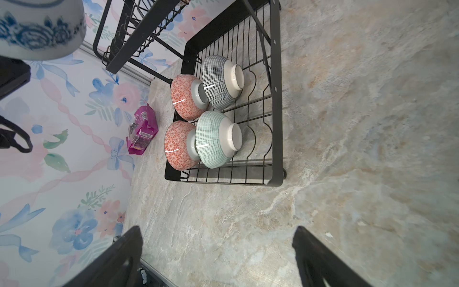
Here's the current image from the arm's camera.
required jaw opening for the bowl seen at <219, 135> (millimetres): 90
